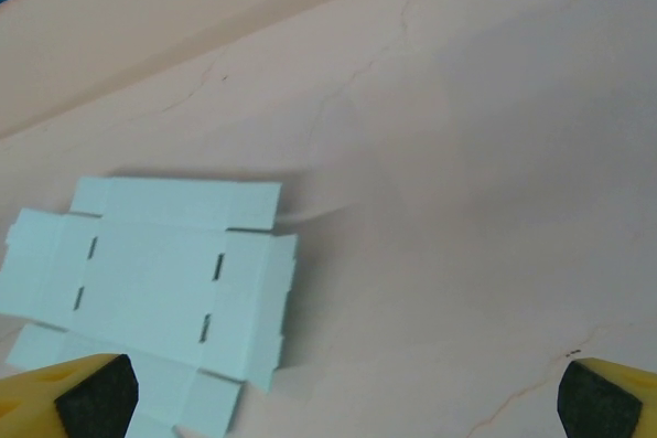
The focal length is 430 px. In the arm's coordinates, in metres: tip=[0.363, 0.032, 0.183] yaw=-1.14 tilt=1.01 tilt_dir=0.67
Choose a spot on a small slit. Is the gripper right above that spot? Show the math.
Small slit: at (218, 263)
Spot straight below the gripper: (456, 426)
Offset right in the image: about -0.157 m
Offset up in the image: about 0.112 m
Image right, in the arm's axes = (cos(yaw), sin(yaw)) = (cos(-1.14), sin(-1.14)) = (0.418, -0.909)
Image up, in the arm's axes = (-sin(yaw), cos(yaw)) = (0.909, 0.418)
Move = offset right * image right + offset up * image up = -0.157 * (0.418, -0.909) + 0.112 * (0.909, 0.418) = (0.036, 0.190) m
Goal = tip + move = (0.363, 0.032) + (0.036, 0.190) = (0.399, 0.222) m
Distance to move = sqrt(0.036^2 + 0.190^2) = 0.193 m
Lined up (within 0.02 m)? 0.193 >= 0.02, so no
